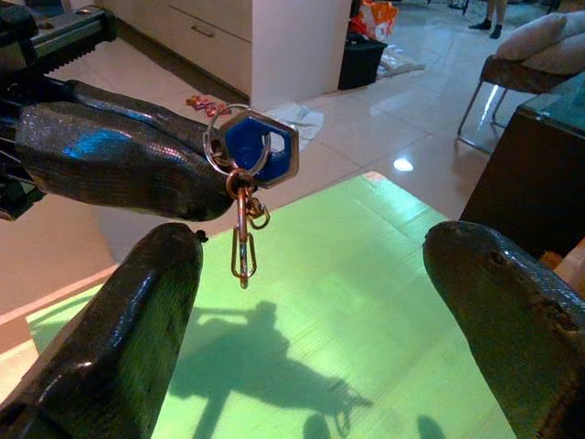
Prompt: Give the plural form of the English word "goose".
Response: Geese

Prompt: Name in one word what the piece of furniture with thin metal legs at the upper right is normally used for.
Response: Sitting

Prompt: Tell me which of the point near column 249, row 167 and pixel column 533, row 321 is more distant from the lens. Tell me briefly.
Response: The point near column 249, row 167 lies farther out.

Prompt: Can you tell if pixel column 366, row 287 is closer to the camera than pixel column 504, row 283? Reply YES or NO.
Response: NO.

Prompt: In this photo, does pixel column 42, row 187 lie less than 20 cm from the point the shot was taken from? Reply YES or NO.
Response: YES.

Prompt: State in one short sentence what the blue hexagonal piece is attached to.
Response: The blue hexagonal piece is attached to a metal ring.

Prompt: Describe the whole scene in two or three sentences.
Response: Dark gripper fingers frame an indoor view of a green board lying on a shiny tiled floor. Another dark arm reaches in from the left, with a metal ring, a blue hexagonal piece and small metal links at its tip. Behind are pale drawers, a black bin, a chair and the lower legs of a person.

